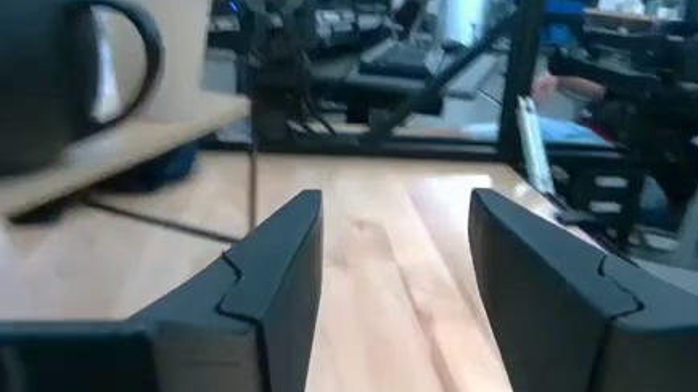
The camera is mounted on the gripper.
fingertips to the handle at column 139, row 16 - 203 mm
